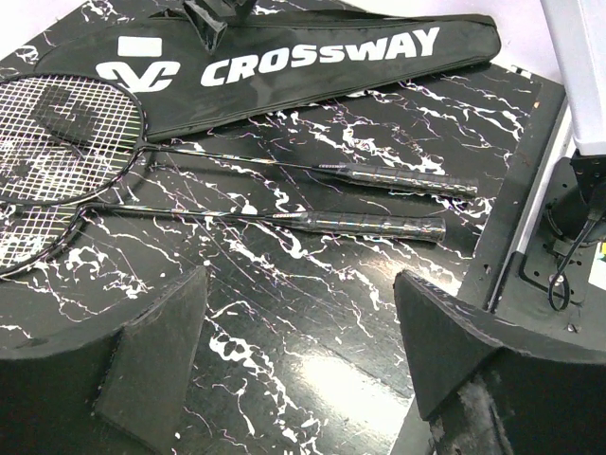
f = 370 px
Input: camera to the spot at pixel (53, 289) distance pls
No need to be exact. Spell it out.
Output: fifteen inches
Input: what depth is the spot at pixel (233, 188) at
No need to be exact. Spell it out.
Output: eighteen inches
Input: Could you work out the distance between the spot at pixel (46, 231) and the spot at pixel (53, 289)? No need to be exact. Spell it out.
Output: three inches
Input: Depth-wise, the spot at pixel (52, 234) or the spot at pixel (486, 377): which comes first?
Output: the spot at pixel (486, 377)
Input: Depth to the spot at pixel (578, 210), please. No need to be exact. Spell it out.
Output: sixteen inches
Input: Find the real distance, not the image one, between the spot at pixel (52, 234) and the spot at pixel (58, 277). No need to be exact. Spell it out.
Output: two inches
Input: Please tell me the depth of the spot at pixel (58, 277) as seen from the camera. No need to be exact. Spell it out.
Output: sixteen inches
